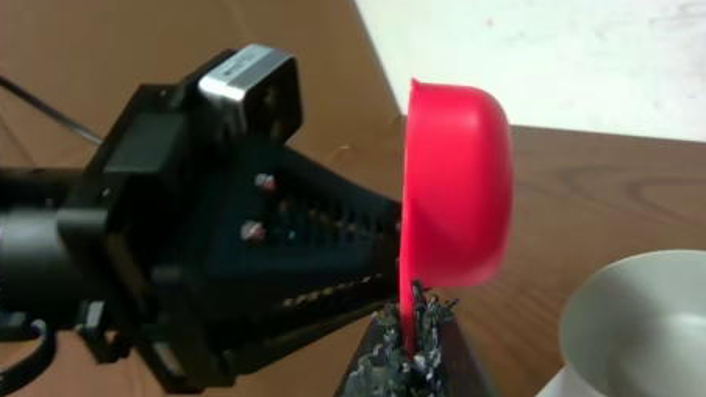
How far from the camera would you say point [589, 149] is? about 60.3 centimeters
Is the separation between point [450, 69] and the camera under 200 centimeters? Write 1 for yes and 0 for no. 1
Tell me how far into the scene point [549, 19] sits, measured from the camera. about 60.1 centimeters
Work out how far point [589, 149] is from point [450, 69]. about 30.0 centimeters
